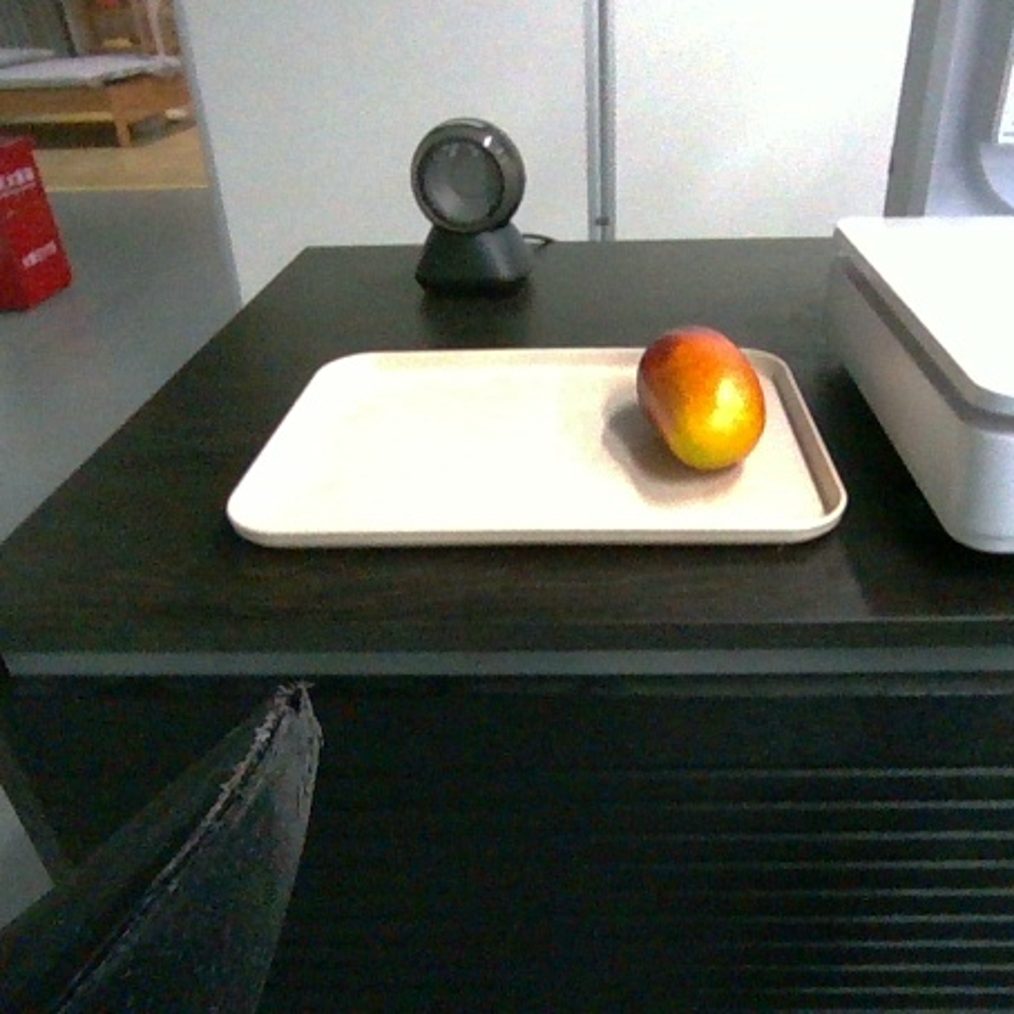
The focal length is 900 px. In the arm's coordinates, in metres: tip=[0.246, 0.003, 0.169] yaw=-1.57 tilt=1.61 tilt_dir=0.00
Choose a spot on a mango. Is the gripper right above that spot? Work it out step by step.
Mango: pixel (697, 387)
Where the gripper would land: below the picture
Error right in the picture ≈ 0.046 m
Error up in the picture ≈ 0.351 m
Picture right, in the arm's axes = (cos(yaw), sin(yaw)) = (cos(-1.57), sin(-1.57)) = (0.001, -1.000)
Picture up, in the arm's axes = (-sin(yaw), cos(yaw)) = (1.000, 0.001)
Move = error right · picture right + error up · picture up = 0.046 · (0.001, -1.000) + 0.351 · (1.000, 0.001) = (0.351, -0.046) m
Target = tip + move = (0.246, 0.003) + (0.351, -0.046) = (0.597, -0.043) m
Length of the move = √(0.351² + (-0.046)²) = 0.354 m
Lined up (within 0.02 m)? 0.354 ≥ 0.02, so no
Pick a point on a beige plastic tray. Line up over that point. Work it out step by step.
Beige plastic tray: pixel (405, 445)
Where the gripper would land: below the picture
Error right in the picture ≈ -0.113 m
Error up in the picture ≈ 0.388 m
Picture right, in the arm's axes = (cos(yaw), sin(yaw)) = (cos(-1.57), sin(-1.57)) = (0.001, -1.000)
Picture up, in the arm's axes = (-sin(yaw), cos(yaw)) = (1.000, 0.001)
Move = error right · picture right + error up · picture up = -0.113 · (0.001, -1.000) + 0.388 · (1.000, 0.001) = (0.388, 0.113) m
Target = tip + move = (0.246, 0.003) + (0.388, 0.113) = (0.634, 0.116) m
Length of the move = √(0.388² + 0.113²) = 0.404 m
Lined up to begin with (within 0.02 m)? 0.404 ≥ 0.02, so no
